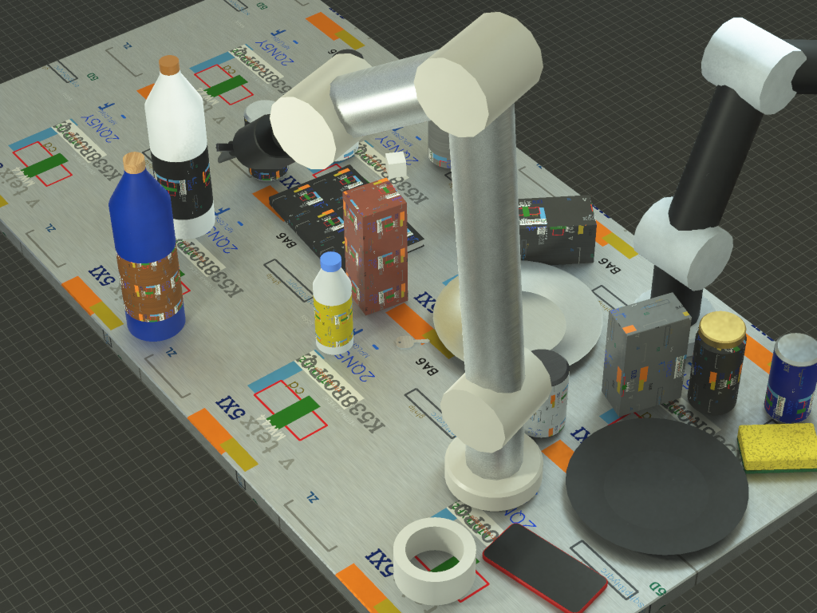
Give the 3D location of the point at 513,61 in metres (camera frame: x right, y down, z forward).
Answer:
(0.118, -0.276, 2.039)

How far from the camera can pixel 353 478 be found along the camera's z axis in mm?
2500

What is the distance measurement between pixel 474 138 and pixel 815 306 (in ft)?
6.444

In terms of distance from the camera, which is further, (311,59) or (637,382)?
(311,59)

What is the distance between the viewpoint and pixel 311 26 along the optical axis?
10.847 ft

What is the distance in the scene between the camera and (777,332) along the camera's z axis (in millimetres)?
3811

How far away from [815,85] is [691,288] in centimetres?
33.1

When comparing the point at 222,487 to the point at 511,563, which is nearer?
the point at 511,563

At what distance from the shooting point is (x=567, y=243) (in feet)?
9.162

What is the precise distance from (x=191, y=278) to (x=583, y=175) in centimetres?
160.4

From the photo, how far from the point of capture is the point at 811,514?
3.444 meters

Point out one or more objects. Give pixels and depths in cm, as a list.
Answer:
- phone [545,569]: 237.0 cm

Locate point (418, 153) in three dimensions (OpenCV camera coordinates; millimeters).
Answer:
(17, -255, 3030)

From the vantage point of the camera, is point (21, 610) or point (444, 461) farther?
point (21, 610)

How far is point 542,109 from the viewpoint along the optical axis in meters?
4.388

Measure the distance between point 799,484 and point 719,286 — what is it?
1.466m

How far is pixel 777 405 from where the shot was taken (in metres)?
2.551

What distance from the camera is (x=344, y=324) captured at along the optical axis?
8.676 ft
